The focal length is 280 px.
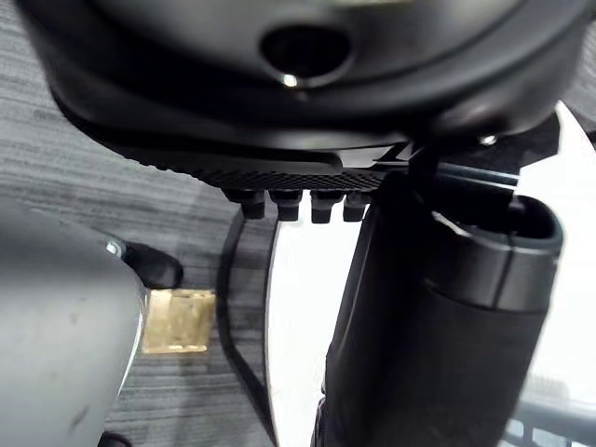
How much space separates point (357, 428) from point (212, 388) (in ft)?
2.063

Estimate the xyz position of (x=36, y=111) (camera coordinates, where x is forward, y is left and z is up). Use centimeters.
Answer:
(49.4, 50.2, 24.2)

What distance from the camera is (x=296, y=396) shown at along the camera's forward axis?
0.257m

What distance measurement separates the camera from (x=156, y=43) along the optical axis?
0.130ft

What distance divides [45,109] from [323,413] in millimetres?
713

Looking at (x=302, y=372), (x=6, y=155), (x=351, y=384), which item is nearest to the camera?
(x=351, y=384)

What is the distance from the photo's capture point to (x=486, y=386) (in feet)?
0.150

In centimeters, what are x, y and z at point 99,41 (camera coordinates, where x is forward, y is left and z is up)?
(3.9, 3.1, 2.9)

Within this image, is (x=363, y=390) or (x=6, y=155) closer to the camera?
(x=363, y=390)

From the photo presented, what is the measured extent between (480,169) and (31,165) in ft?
2.290

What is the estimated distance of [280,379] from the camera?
25.2cm

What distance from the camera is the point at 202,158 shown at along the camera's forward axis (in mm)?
61

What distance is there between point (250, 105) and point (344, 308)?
5.0 cm

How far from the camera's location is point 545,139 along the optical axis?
5.2 cm

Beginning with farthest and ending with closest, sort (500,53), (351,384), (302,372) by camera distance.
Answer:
(302,372) > (351,384) > (500,53)

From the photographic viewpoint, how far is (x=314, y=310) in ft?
0.888

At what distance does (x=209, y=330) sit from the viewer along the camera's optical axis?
1.931 ft

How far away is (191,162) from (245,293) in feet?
1.919

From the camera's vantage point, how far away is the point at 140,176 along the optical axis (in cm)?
54.9

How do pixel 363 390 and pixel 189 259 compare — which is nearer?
pixel 363 390

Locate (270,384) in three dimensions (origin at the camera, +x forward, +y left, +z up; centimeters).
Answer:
(24.9, 3.5, -12.8)

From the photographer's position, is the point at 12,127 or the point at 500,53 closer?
the point at 500,53

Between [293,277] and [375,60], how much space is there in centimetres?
23.3
